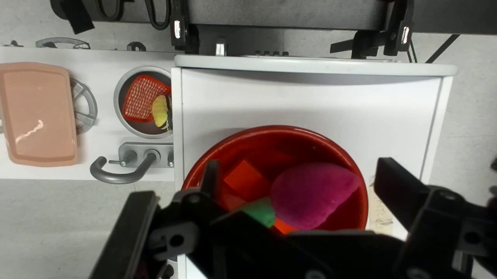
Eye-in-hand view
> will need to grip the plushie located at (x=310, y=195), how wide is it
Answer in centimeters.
6.6 centimeters
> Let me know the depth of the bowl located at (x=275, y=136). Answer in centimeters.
23.2 centimeters
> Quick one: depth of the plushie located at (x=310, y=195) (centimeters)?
22.3 centimeters
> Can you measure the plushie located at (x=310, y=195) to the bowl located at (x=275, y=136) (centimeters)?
5.5 centimeters
